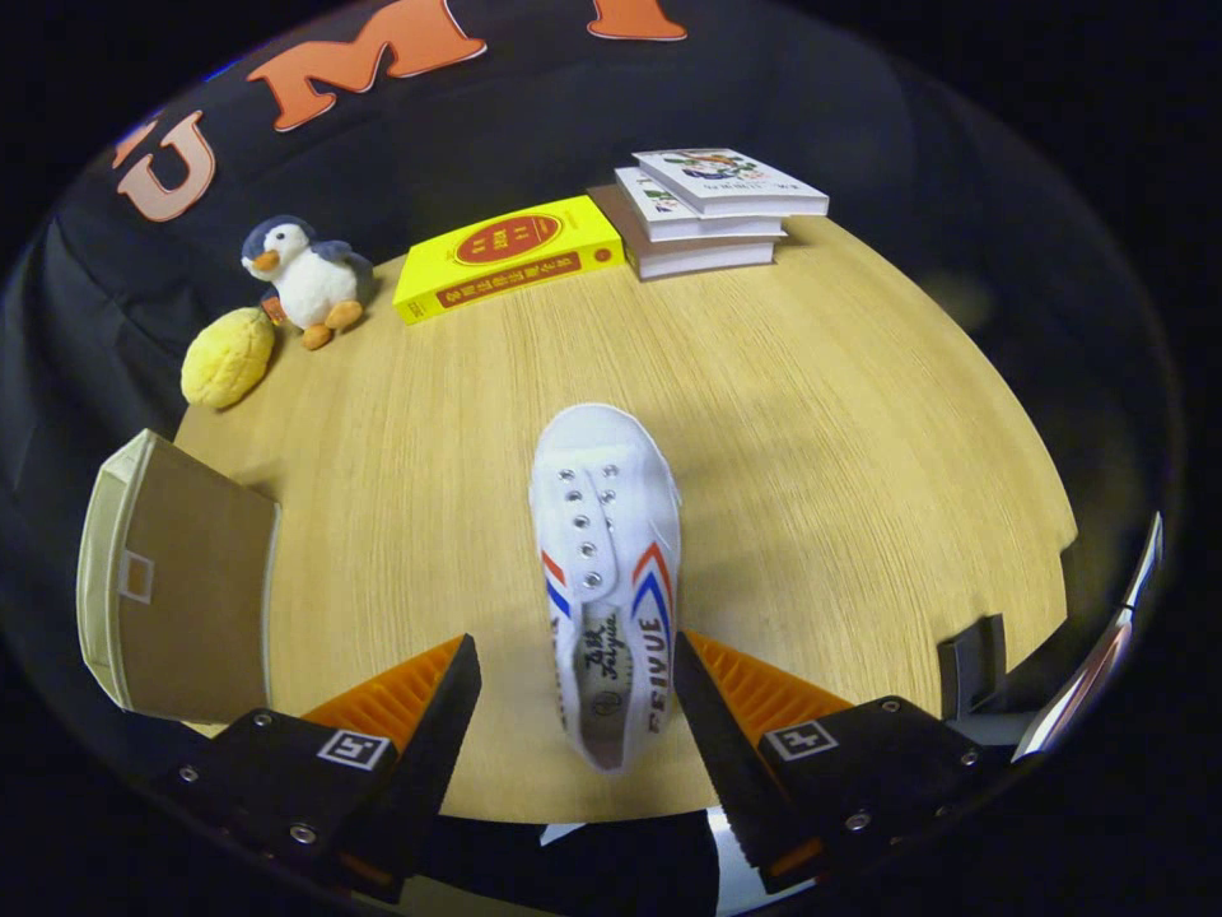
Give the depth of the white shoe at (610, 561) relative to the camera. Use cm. about 20.1cm
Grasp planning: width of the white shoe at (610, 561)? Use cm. about 6.5cm
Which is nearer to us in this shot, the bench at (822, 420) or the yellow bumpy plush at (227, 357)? the bench
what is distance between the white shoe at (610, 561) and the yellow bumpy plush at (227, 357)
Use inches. about 22.7in
